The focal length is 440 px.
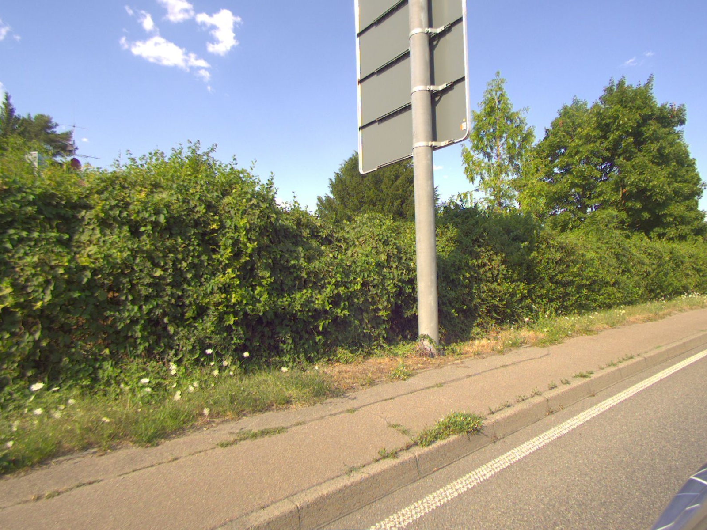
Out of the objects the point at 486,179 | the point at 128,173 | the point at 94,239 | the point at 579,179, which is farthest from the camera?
the point at 579,179

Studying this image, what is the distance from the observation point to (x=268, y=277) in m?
5.25

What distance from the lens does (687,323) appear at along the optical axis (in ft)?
31.9

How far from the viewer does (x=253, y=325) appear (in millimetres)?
5527

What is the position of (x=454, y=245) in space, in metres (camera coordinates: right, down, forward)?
(1.83, -0.34, 7.98)

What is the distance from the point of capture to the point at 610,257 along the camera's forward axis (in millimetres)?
12381

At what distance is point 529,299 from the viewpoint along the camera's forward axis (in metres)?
8.63

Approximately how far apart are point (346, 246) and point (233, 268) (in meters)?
2.39

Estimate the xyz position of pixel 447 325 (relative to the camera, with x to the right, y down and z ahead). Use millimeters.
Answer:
(1626, 1007, 7614)

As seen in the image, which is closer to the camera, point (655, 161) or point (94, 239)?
point (94, 239)

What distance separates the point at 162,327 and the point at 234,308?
772 mm

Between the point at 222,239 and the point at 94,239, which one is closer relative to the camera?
the point at 94,239

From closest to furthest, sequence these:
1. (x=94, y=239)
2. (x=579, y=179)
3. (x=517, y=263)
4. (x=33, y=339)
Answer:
(x=33, y=339)
(x=94, y=239)
(x=517, y=263)
(x=579, y=179)

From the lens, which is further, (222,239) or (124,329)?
(222,239)

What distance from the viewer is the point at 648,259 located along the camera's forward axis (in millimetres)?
14433

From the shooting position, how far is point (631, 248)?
548 inches

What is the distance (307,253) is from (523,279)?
568cm

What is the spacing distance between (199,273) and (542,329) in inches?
245

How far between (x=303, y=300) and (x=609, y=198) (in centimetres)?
2081

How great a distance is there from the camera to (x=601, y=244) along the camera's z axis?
1209cm

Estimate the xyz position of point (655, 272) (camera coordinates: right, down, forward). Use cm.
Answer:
(987, 23, 1435)

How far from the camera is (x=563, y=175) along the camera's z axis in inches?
912

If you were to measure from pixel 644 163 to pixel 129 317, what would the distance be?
2216 cm
